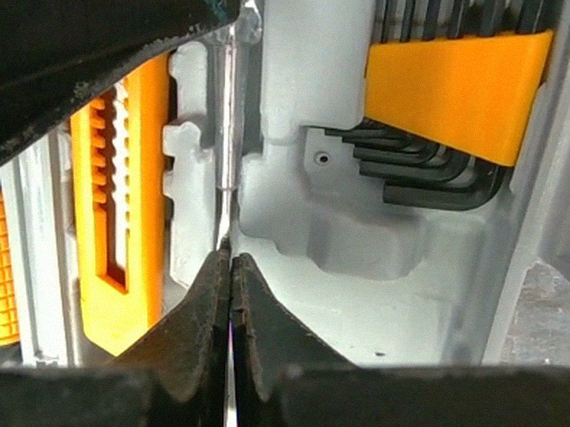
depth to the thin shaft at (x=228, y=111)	13.5 cm
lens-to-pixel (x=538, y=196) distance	12.3 cm
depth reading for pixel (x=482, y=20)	11.8 cm
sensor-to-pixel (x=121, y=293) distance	15.4 cm
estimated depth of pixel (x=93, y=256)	15.1 cm
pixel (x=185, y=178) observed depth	14.4 cm
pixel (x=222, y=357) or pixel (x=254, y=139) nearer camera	pixel (x=222, y=357)
